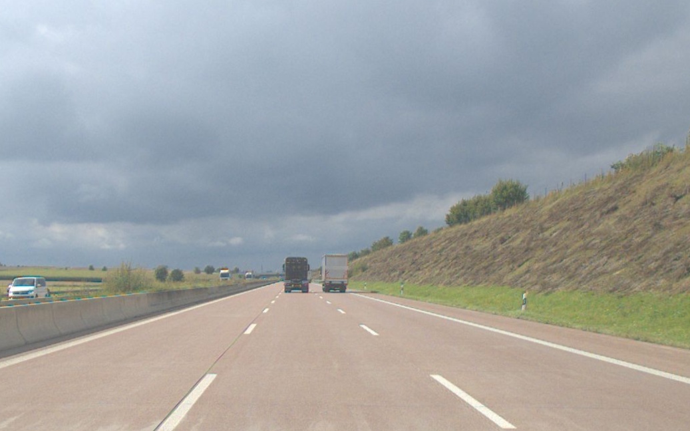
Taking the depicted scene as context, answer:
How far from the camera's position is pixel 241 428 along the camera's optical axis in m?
10.7

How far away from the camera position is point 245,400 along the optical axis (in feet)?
43.1

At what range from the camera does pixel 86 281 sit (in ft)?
135

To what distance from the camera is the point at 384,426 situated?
11023 mm

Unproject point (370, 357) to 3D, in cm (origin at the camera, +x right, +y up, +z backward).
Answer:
(47, -256, -2020)

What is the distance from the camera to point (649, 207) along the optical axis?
2496 inches

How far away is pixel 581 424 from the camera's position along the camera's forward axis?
11409 millimetres

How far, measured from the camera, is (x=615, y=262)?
54063mm

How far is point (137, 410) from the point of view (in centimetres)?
1201

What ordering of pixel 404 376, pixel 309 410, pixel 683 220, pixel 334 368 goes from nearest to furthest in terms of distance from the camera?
pixel 309 410 → pixel 404 376 → pixel 334 368 → pixel 683 220

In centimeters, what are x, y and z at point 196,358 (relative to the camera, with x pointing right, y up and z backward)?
(-273, -251, -1960)

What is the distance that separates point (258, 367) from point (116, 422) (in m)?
6.78

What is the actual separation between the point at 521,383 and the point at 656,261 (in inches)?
1334

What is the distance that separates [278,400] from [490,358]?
800 centimetres

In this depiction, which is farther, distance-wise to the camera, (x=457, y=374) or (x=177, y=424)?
(x=457, y=374)

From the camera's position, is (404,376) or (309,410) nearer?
(309,410)

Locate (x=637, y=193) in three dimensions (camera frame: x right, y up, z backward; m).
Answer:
(19.45, 1.40, -72.14)

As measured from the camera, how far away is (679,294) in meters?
39.2

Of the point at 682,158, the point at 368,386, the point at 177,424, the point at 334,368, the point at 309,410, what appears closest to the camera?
the point at 177,424

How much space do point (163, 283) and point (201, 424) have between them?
4042cm

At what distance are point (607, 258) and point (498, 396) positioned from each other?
43.9 meters

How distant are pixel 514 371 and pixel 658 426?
654cm

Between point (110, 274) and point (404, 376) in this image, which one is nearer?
point (404, 376)
